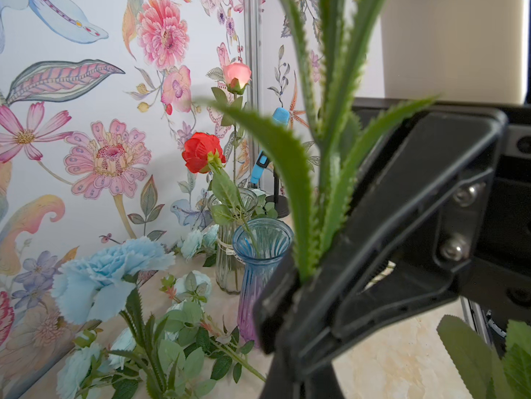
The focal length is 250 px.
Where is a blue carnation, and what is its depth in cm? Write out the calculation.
Position in the image: (90, 292)
Edges: (103, 249), (123, 307)
Apparent size = √((123 - 103)² + (307 - 249)²) = 61 px
True size ≈ 4.1 cm
Depth = focal length · true size / apparent size = 250 · 4.1 / 61 = 16.8 cm
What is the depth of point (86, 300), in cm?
15.8
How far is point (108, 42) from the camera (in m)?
0.405
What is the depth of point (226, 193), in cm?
41.0
